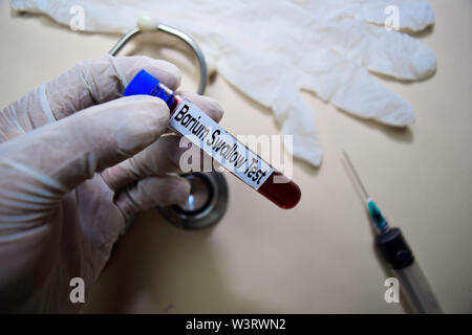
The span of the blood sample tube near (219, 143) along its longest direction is 7.5 centimeters.
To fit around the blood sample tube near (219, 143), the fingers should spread 1.0 centimeters.
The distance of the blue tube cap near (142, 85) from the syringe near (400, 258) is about 14.2 centimeters.
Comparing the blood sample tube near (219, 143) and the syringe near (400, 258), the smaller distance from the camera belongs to the blood sample tube.
